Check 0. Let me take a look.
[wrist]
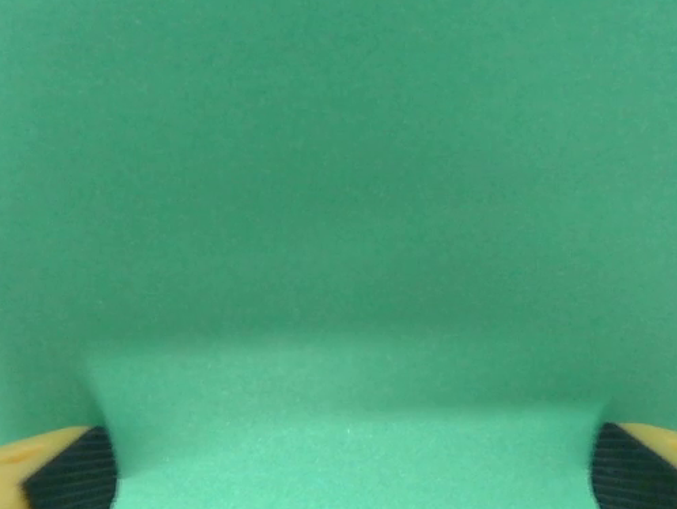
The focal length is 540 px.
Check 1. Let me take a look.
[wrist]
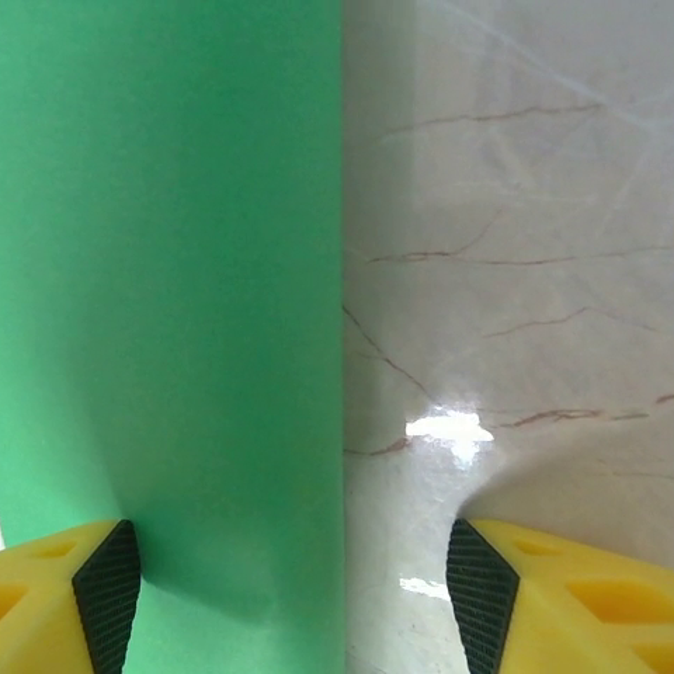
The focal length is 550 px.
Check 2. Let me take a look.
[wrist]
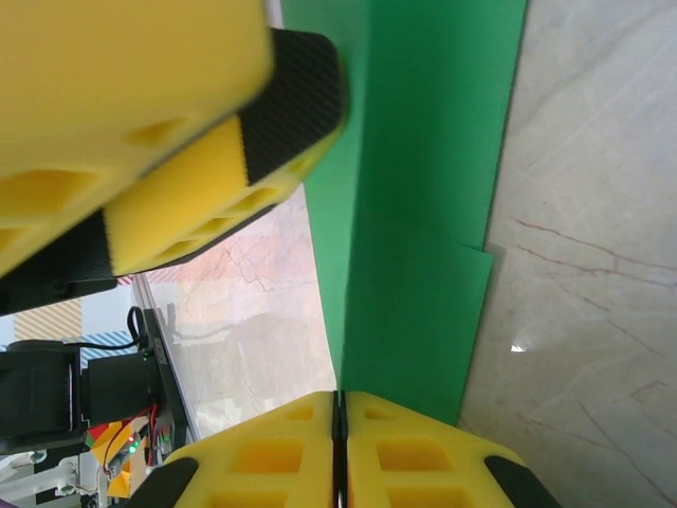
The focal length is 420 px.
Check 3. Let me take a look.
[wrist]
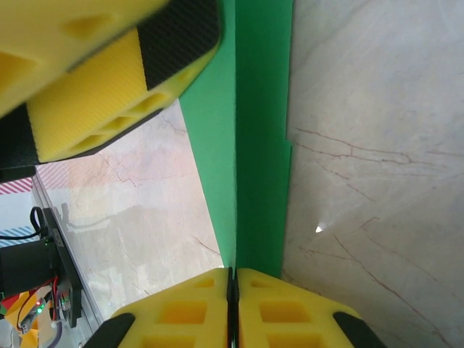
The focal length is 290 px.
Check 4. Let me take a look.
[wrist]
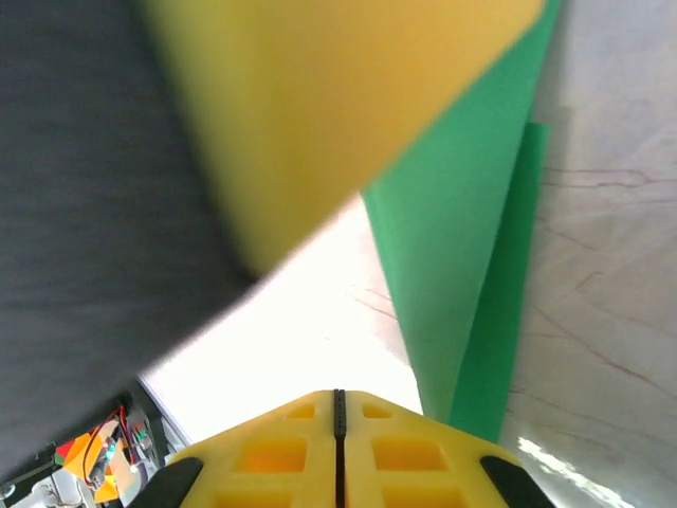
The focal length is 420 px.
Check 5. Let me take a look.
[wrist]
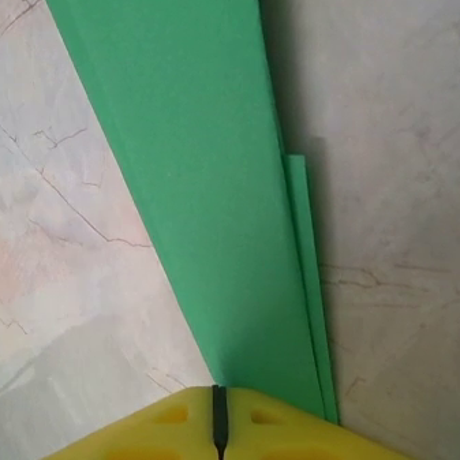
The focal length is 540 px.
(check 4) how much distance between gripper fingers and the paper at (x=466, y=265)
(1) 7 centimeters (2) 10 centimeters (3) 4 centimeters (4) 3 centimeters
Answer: (3) 4 centimeters
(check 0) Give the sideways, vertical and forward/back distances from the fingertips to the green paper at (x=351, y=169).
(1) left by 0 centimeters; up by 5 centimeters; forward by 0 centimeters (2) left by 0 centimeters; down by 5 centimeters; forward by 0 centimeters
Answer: (1) left by 0 centimeters; up by 5 centimeters; forward by 0 centimeters
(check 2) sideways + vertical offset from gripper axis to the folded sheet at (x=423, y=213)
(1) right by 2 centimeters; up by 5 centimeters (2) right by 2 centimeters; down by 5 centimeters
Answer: (1) right by 2 centimeters; up by 5 centimeters
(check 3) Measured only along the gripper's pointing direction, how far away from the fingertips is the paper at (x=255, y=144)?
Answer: 1 centimeter
